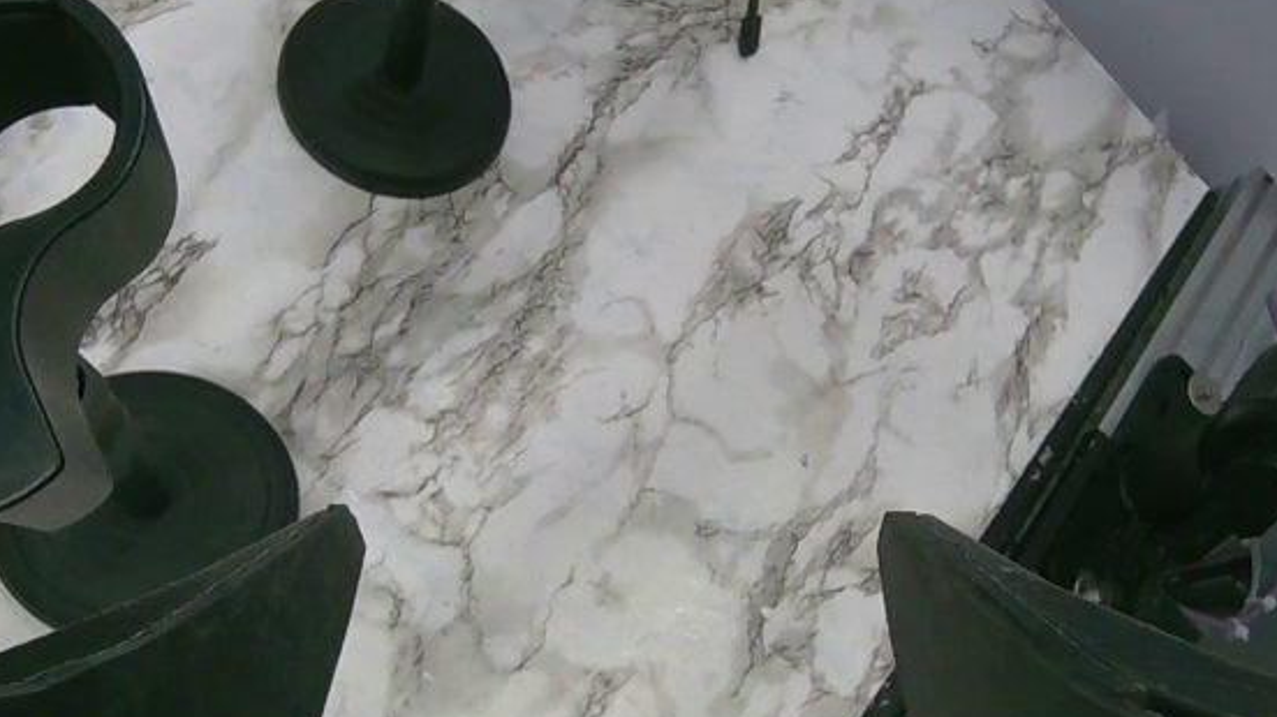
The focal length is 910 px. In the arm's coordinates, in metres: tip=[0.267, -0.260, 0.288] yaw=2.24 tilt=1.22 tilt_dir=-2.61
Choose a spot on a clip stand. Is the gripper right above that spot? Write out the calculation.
Clip stand: pixel (392, 89)
Spot straight below the gripper: (425, 654)
Error right in the image ≈ -0.041 m
Error up in the image ≈ 0.257 m
Image right, in the arm's axes = (cos(yaw), sin(yaw)) = (cos(2.24), sin(2.24)) = (-0.620, 0.784)
Image up, in the arm's axes = (-sin(yaw), cos(yaw)) = (-0.784, -0.620)
Move = error right × image right + error up × image up = -0.041 × (-0.620, 0.784) + 0.257 × (-0.784, -0.620) = (-0.176, -0.191) m
Goal = tip + move = (0.267, -0.260) + (-0.176, -0.191) = (0.091, -0.451) m
Distance to move = √((-0.176)² + (-0.191)²) = 0.260 m
Lined up (within 0.02 m)? 0.260 ≥ 0.02, so no
